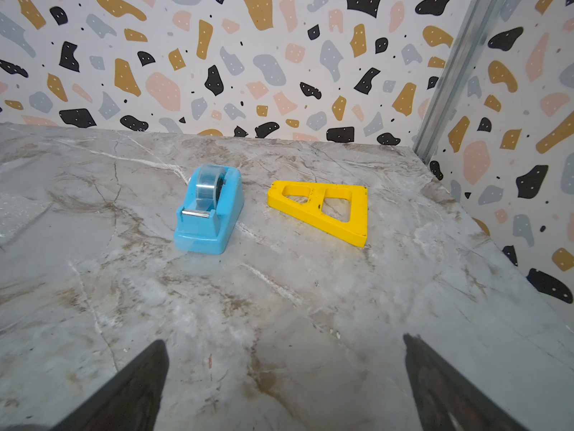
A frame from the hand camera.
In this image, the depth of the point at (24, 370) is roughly 16.2 cm.
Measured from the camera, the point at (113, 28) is 37.1 cm away.
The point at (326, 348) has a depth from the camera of 18.7 cm.
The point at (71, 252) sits 23.3 cm from the camera.
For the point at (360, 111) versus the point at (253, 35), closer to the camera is the point at (253, 35).
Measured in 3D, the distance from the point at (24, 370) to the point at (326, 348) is 20.7 cm.
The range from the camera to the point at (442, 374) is 7.4 cm.
